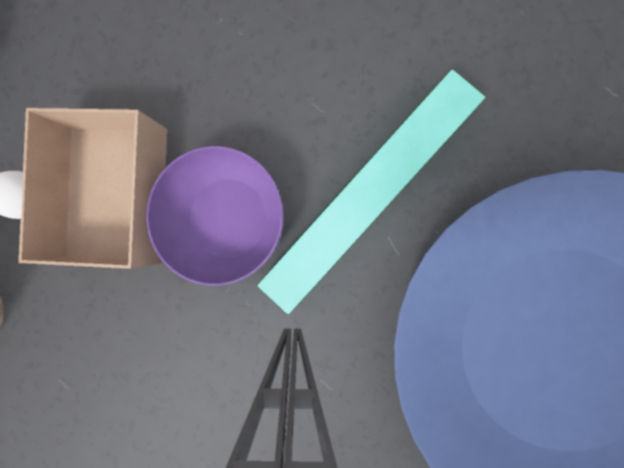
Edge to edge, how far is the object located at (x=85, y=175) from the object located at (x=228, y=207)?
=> 0.6 cm
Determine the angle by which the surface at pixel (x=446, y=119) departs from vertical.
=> 90 deg
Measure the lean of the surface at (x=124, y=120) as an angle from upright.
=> 0 deg
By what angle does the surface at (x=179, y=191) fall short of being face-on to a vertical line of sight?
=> 50 deg
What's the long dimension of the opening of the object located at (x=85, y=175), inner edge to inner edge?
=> 10.5 cm
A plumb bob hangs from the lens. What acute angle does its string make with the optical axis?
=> 4 deg
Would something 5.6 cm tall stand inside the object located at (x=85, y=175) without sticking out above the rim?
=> no
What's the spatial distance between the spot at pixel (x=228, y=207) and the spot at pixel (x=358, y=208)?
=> 10.1 cm
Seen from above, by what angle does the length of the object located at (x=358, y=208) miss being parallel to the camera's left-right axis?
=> 48 deg
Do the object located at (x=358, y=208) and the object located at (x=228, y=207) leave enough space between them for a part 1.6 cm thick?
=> no
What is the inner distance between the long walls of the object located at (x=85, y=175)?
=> 7.8 cm
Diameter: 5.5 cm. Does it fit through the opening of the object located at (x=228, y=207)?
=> yes
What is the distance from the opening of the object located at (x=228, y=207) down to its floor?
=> 2.9 cm
